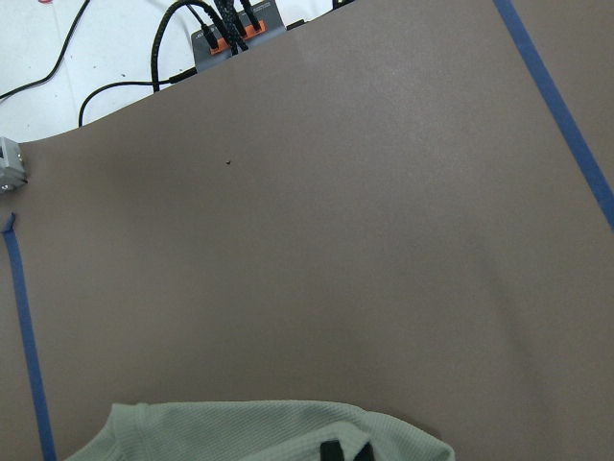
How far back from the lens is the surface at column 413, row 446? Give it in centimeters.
The surface at column 413, row 446 appears at a camera distance of 25.7 cm.
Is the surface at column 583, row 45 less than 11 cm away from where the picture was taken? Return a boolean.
false
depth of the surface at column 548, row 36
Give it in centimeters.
The distance between the lens and the surface at column 548, row 36 is 29.2 cm.
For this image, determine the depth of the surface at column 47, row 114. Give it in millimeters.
In this image, the depth of the surface at column 47, row 114 is roughly 493 mm.
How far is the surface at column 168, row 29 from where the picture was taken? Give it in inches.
In camera coordinates, the surface at column 168, row 29 has a depth of 18.4 in.
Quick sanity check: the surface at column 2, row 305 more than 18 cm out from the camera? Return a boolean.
true
